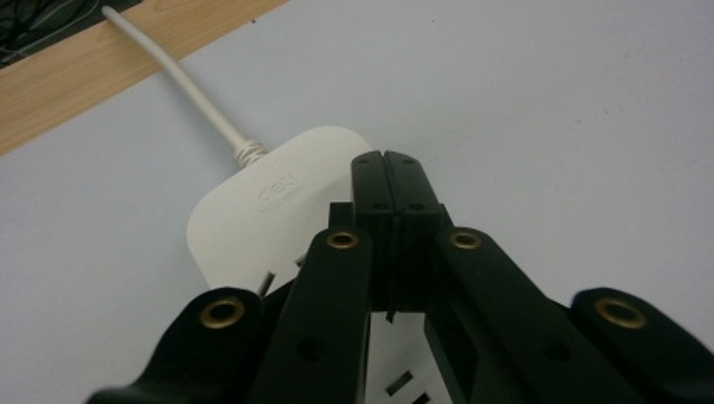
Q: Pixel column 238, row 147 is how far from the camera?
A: 14 cm
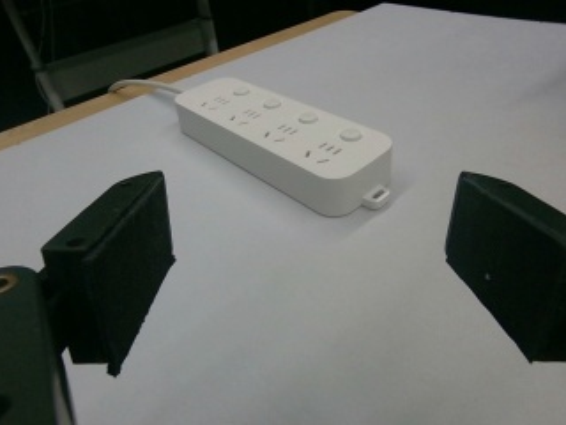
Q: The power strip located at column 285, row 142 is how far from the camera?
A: 28 cm
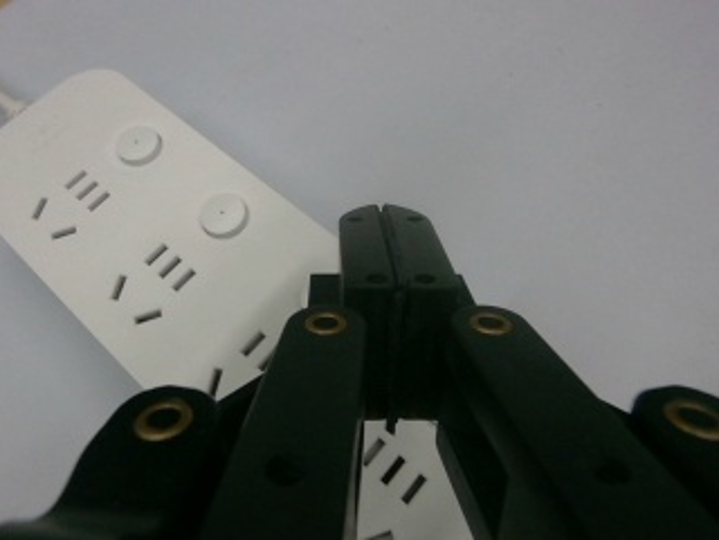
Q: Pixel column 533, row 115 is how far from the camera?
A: 20 cm
